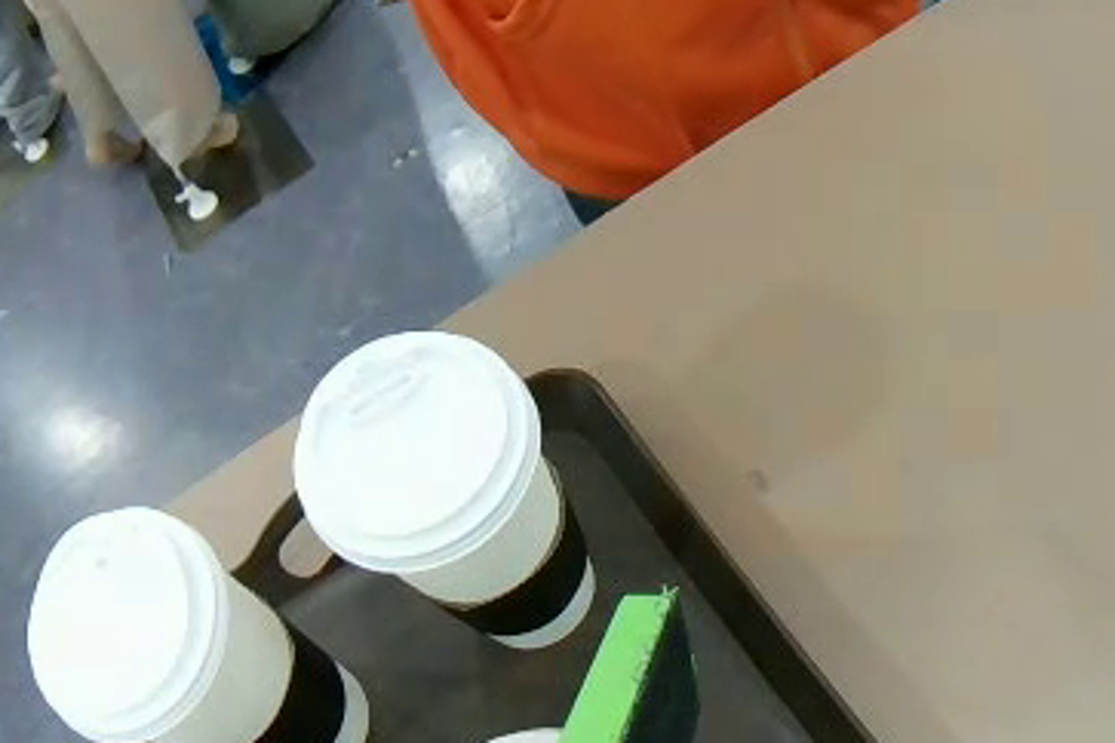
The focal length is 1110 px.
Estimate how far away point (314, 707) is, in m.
0.432
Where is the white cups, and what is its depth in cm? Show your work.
Position in the image: (446, 480)
Edge pixels: (405, 582), (515, 375)
Apparent size = sqrt((515 - 405)^2 + (582 - 375)^2) = 234 px
Actual size: about 8.3 cm
Distance = focal length * actual size / apparent size = 1110 * 8.3 / 234 = 39.4 cm
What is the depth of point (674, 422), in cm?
56.0
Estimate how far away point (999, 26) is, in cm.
67.6
